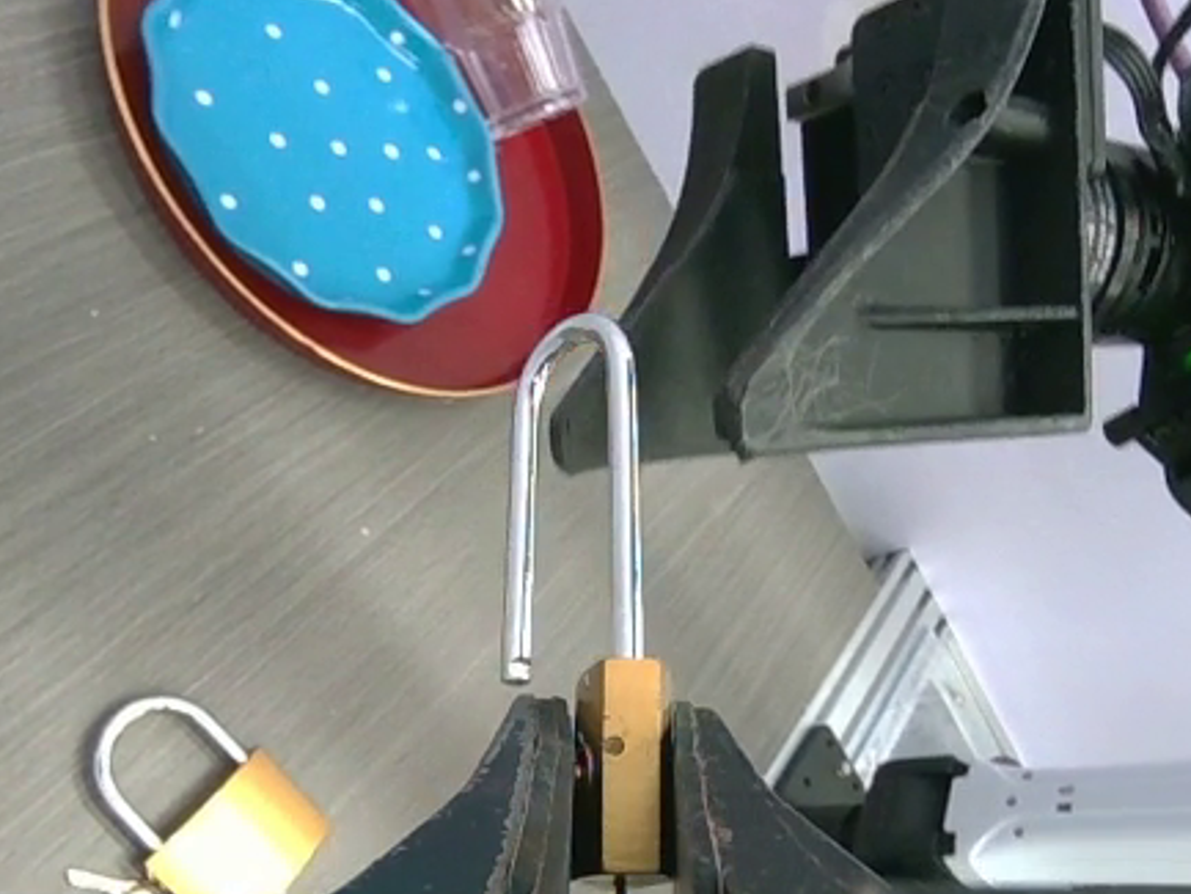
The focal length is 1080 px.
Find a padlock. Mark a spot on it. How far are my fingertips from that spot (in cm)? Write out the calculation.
Where the fingertips would meet: pixel (622, 710), depth: about 14.9 cm
Padlock: pixel (254, 832), depth: about 44.8 cm
Ahead = object depth - fingertip depth = 44.8 - 14.9 = 29.9 cm
Right of the fingertips: about -16.0 cm
Down from the fingertips: about 8.8 cm
Total distance = sqrt(ahead^2 + right^2 + down^2) = sqrt(29.9^2 + (-16.0)^2 + 8.8^2) = 35.0 cm
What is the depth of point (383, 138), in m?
0.577
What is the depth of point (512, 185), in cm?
65.5
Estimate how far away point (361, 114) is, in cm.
56.8
